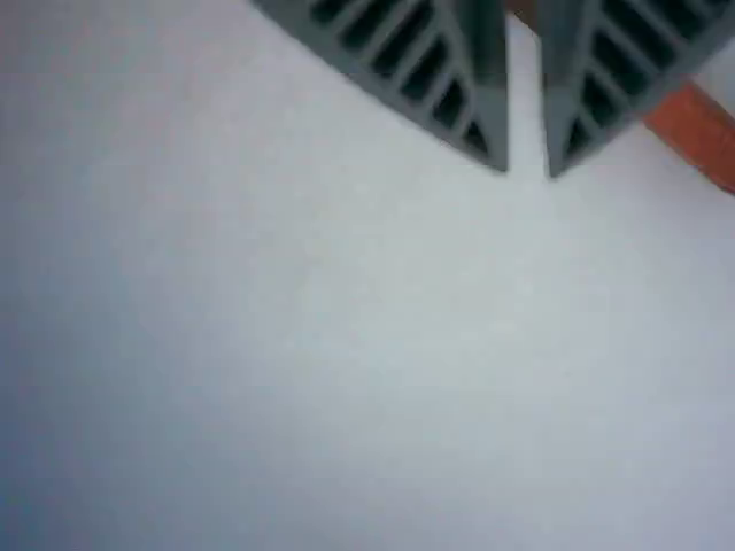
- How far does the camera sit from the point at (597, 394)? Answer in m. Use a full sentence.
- Relative to the camera, the point at (597, 394) sits at a depth of 0.068 m.
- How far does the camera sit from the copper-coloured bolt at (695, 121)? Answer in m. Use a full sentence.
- Relative to the camera, the copper-coloured bolt at (695, 121) sits at a depth of 0.047 m.
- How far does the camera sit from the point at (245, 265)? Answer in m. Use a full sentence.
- Relative to the camera, the point at (245, 265) sits at a depth of 0.061 m.
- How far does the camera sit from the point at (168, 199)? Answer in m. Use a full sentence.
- Relative to the camera, the point at (168, 199) sits at a depth of 0.058 m.
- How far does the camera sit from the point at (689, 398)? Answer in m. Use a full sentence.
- Relative to the camera, the point at (689, 398) sits at a depth of 0.067 m.
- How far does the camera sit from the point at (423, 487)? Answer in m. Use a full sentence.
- Relative to the camera, the point at (423, 487) sits at a depth of 0.078 m.
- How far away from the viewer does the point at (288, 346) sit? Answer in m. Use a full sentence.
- From the viewpoint of this photo, the point at (288, 346) is 0.067 m away.
